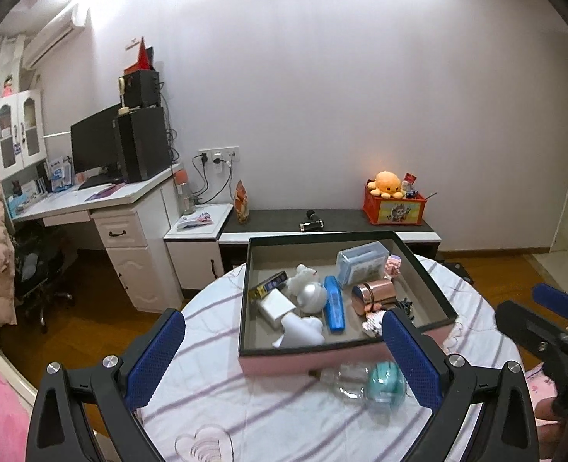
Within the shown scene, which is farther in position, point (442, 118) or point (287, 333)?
point (442, 118)

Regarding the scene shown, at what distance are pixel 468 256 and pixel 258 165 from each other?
1.816 metres

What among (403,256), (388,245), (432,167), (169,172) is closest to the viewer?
(403,256)

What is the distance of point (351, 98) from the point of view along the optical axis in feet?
3.698

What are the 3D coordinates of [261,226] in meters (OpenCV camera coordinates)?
(-0.115, -0.023, 1.248)

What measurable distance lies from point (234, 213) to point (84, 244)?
1.622m

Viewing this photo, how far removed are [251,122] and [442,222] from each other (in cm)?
143.3

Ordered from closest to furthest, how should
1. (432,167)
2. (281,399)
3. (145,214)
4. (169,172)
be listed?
1. (281,399)
2. (145,214)
3. (169,172)
4. (432,167)

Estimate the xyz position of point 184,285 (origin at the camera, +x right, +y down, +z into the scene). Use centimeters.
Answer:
(-57.9, 31.3, 127.4)

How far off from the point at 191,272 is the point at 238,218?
1.301ft

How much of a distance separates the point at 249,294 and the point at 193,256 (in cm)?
93.4

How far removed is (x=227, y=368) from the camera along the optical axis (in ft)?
0.833

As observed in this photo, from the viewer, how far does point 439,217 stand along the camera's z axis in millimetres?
1422

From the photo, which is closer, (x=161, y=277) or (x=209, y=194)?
(x=161, y=277)

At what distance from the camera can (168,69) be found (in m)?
1.035

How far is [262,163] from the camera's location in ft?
4.326

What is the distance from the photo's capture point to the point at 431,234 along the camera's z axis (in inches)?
44.70

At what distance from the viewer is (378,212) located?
120.5 cm

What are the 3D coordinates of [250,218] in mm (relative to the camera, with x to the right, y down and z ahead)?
(-188, -67, 1323)

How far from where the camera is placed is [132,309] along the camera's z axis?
1.206 metres

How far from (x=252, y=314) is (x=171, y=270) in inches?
40.80

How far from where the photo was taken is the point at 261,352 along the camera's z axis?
0.226 meters
